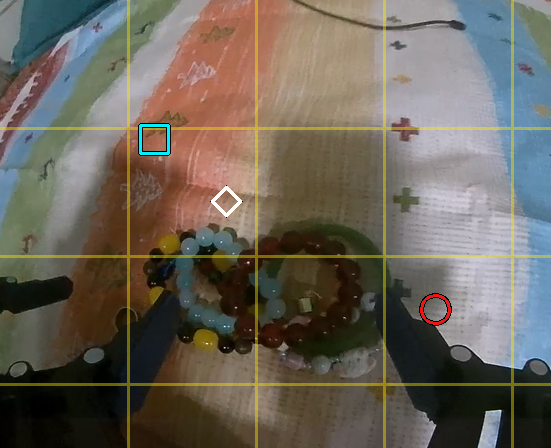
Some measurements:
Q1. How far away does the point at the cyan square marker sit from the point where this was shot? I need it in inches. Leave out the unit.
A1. 9.0

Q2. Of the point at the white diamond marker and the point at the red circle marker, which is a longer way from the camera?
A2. point at the white diamond marker

